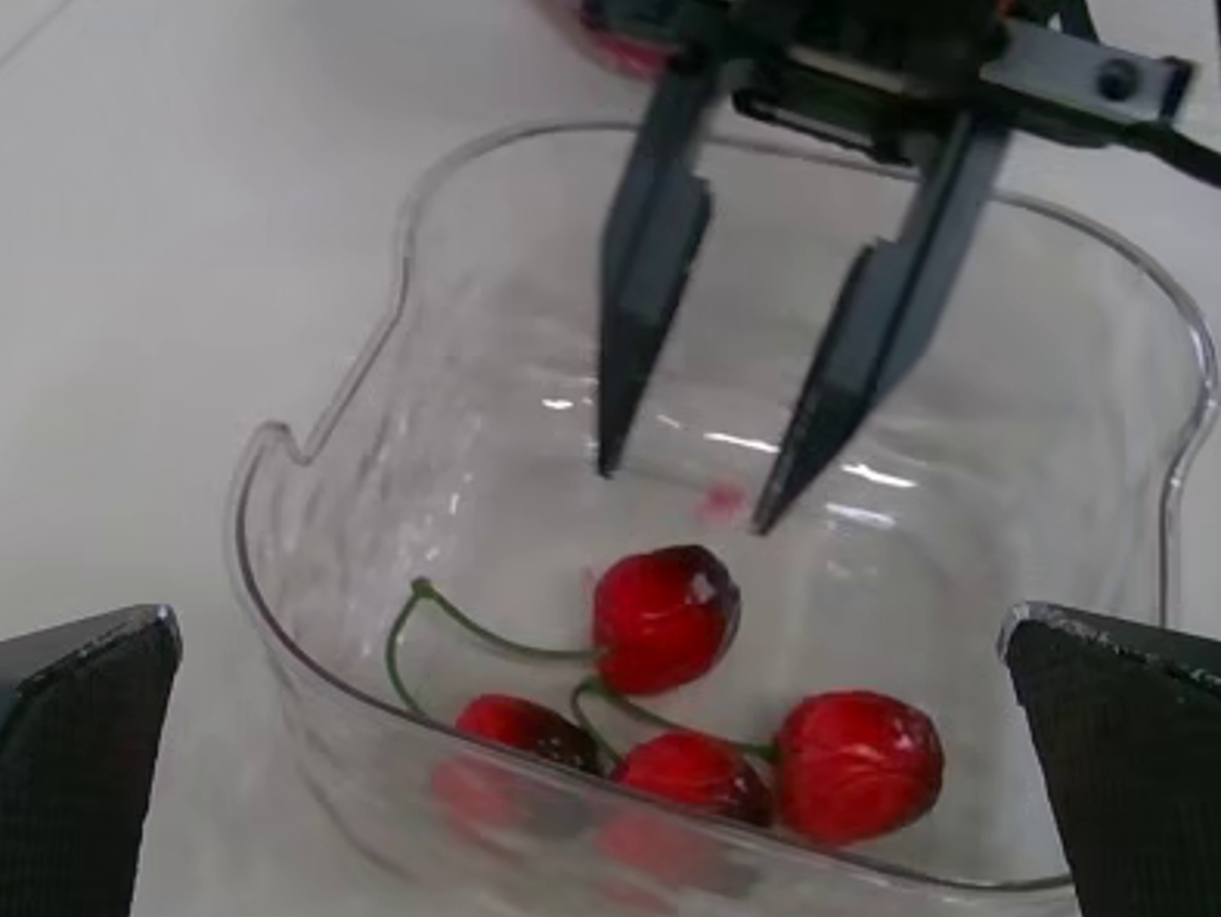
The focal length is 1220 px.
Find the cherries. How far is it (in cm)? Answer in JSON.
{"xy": [667, 614], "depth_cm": 23.1}
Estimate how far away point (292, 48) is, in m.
0.41
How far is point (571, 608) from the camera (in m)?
0.27
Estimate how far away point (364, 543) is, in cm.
26.5
